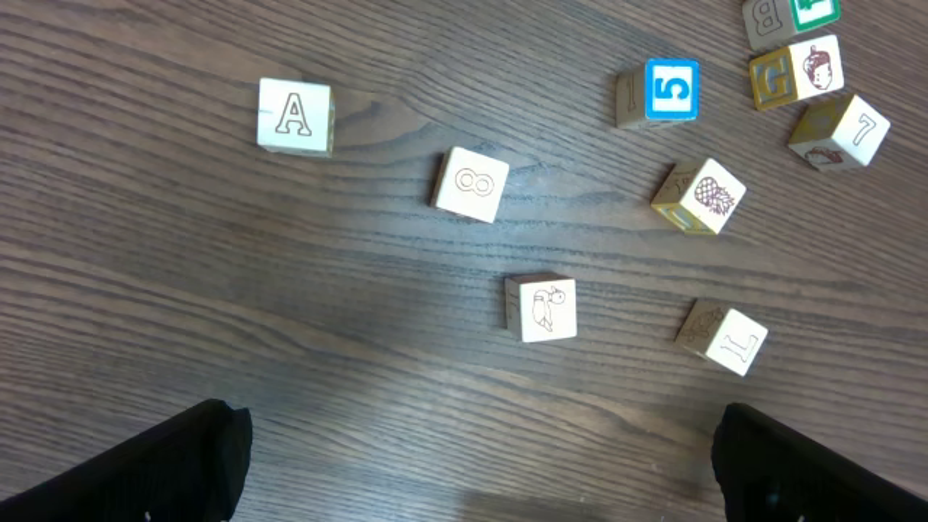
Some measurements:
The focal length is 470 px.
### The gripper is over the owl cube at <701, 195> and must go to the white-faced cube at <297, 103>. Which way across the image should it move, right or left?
Left

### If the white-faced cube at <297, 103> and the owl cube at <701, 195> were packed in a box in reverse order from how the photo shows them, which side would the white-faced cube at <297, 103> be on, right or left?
Right

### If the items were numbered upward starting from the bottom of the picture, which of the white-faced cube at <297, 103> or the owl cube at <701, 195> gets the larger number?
The white-faced cube

